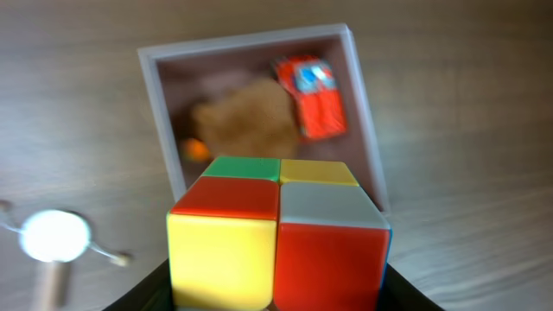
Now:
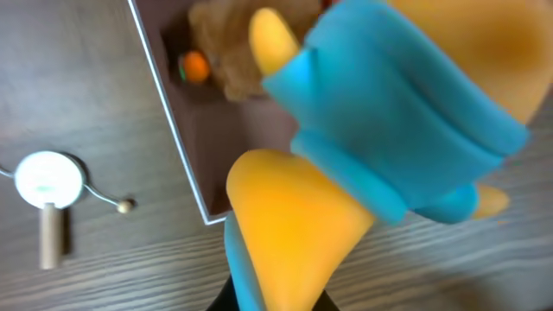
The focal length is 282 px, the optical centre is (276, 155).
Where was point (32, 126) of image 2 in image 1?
[48, 189]
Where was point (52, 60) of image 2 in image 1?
[74, 136]
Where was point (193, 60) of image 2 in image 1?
[194, 146]
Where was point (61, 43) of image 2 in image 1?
[84, 123]
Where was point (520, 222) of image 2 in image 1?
[445, 269]
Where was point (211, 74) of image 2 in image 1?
[209, 158]
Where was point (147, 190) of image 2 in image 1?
[143, 245]
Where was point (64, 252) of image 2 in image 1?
[59, 303]
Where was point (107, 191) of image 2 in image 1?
[108, 246]
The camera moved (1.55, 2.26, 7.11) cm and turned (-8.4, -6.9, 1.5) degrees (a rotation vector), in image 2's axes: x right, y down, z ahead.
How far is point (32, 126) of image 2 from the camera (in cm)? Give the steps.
In image 1: (48, 189)
Lens distortion: small
With the camera's turn undone = (48, 189) rotated by (8.4, 6.9, -1.5) degrees = (101, 151)
Parallax in x = 101 − 32 = 69 px
Pixels from centre = 101 − 276 = -175 px
Depth = (focal length × move right − pixels from centre × move ahead) / parallax = (282 × 1.55 − (-175) × 7.11) / 69 = (437.1 − (-1244.25)) / 69 = 1681.35 / 69 = 24.4 cm
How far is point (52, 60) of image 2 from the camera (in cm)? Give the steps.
In image 1: (74, 136)
Lens distortion: small
With the camera's turn undone = (74, 136) rotated by (8.4, 6.9, -1.5) degrees = (118, 101)
Parallax in x = 118 − 52 = 66 px
Pixels from centre = 118 − 276 = -158 px
Depth = (focal length × move right − pixels from centre × move ahead) / parallax = (282 × 1.55 − (-158) × 7.11) / 66 = (437.1 − (-1123.38)) / 66 = 1560.48 / 66 = 23.6 cm
